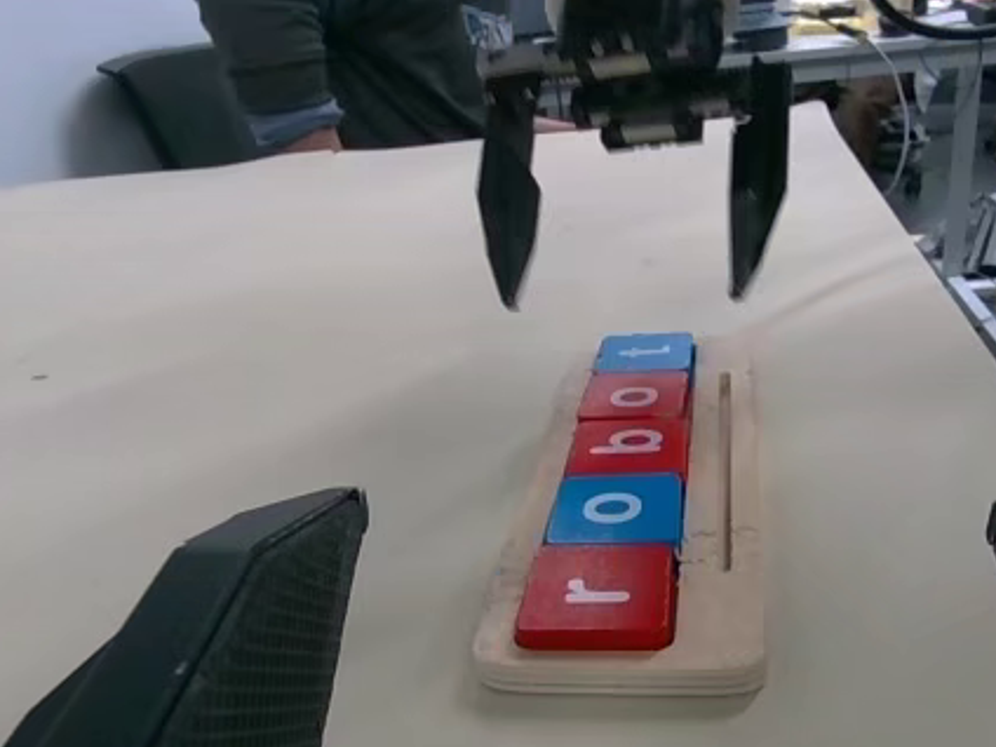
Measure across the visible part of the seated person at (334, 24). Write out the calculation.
Real size: about 29.8 cm
Edges: (203, 24), (463, 24)
Apparent size = 463 - 203 = 260 px
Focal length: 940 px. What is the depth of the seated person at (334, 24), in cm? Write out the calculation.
Depth = focal length * real size / apparent size = 940 * 29.8 / 260 = 107.7 cm
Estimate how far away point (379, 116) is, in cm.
111.0
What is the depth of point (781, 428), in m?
0.278
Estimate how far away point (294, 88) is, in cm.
98.1
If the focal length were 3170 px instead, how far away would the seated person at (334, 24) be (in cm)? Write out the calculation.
Depth = focal length * real size / apparent size = 3170 * 29.8 / 260 = 363.3 cm
